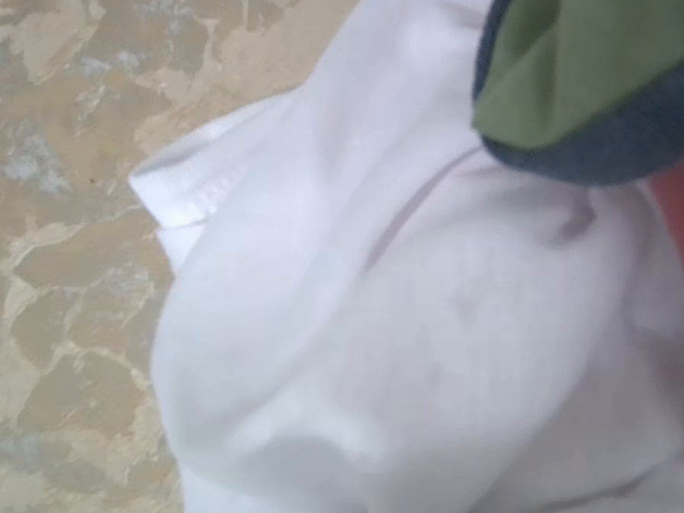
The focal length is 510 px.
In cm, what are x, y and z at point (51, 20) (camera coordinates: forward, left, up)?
(17.3, 8.8, 6.8)

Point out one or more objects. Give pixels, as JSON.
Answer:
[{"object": "white cloth", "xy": [380, 328]}]

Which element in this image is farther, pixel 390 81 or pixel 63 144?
pixel 63 144

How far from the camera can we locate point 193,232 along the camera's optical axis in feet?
0.410

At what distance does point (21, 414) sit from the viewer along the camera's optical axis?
0.465ft

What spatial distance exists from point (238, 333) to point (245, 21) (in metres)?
0.097

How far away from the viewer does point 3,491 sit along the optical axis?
0.451ft

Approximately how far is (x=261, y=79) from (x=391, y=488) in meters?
0.114

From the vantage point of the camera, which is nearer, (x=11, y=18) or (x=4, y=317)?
(x=4, y=317)

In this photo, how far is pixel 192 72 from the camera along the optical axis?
159 millimetres

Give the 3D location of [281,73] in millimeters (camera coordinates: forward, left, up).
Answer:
(153, 16, 49)

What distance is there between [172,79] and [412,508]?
0.131 m

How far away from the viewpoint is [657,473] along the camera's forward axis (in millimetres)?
78

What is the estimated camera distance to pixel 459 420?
77 millimetres

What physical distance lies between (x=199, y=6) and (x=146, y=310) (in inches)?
3.44

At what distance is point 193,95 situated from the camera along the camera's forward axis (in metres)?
0.157

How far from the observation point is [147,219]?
0.490ft
